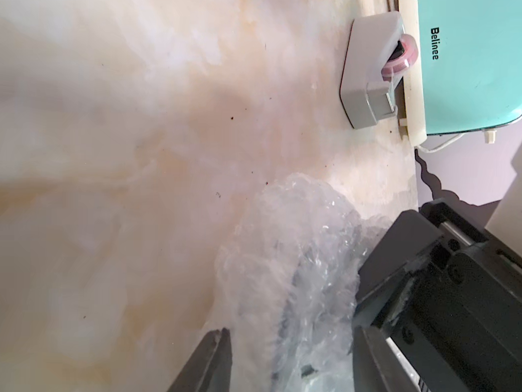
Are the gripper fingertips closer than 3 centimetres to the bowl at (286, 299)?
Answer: yes
